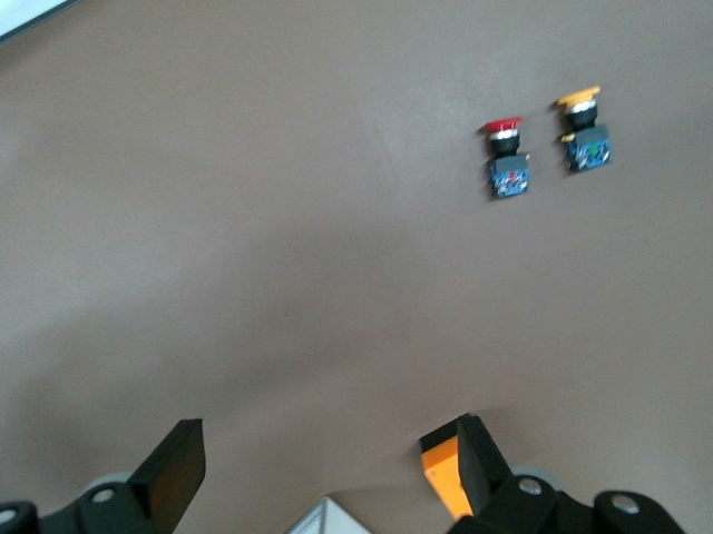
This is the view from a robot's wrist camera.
**depth of the orange-capped button at (583,131)
(in cm) Round it.**
43

**For the log: distance between point (587,446) and the red-capped button at (507,156) in cm? Round it.**
37

**what is distance of point (453,227) to the camera
(in cm) Round it.**
48

